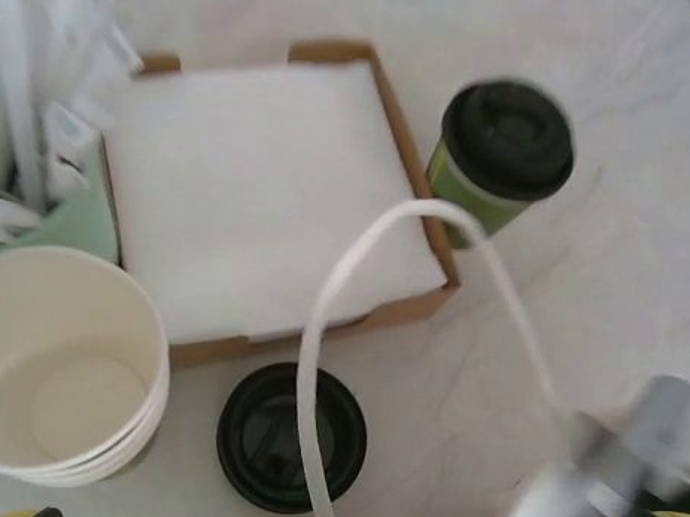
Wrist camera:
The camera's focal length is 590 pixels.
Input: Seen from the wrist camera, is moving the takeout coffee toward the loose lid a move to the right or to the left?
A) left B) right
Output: A)
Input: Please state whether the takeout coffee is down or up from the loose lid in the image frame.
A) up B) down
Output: A)
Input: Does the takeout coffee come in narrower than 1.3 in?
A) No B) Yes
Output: A)
